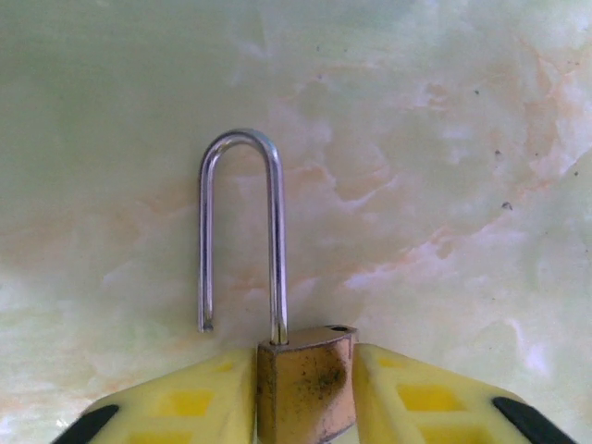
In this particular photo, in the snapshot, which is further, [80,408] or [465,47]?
[465,47]

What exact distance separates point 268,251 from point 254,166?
0.024 meters

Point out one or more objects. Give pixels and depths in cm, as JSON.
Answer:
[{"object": "brass padlock", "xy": [305, 384], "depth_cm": 8.8}]

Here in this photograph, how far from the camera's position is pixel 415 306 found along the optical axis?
116 mm

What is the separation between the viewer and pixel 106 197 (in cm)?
9.1

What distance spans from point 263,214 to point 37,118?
0.061 metres

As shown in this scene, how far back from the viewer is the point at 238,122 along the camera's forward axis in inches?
4.00

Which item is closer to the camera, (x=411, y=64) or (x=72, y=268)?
(x=72, y=268)

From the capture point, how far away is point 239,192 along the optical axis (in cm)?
10.1

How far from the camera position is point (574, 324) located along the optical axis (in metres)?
0.136

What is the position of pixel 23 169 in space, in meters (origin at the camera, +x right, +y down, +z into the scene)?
(-0.067, -0.013, 0.086)

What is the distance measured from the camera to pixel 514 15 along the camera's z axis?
0.435ft

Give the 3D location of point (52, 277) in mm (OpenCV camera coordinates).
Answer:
(-60, 14, 87)

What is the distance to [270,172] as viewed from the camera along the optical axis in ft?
0.339

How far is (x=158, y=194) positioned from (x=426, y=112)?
89mm

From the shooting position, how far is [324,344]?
91mm

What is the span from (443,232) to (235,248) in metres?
0.069
